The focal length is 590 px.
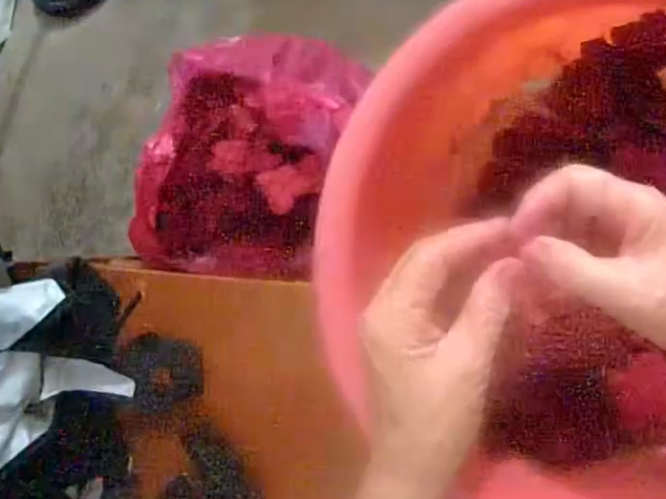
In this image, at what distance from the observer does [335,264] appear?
318mm

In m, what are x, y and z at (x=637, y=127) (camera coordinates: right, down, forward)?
(0.200, -0.082, 0.348)

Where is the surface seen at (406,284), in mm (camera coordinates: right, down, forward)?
(33, 15, 261)

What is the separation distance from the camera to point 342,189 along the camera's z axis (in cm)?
31.4

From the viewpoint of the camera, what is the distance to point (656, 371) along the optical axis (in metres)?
0.35

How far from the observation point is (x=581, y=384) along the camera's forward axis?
362 mm

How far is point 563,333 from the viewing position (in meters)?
0.38

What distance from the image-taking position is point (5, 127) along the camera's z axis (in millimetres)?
1240

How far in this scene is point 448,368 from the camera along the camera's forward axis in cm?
25.4

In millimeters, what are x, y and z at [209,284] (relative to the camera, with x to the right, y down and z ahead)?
(-141, 40, 658)

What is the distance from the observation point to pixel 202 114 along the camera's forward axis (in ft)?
2.28

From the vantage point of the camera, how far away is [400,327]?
0.842ft
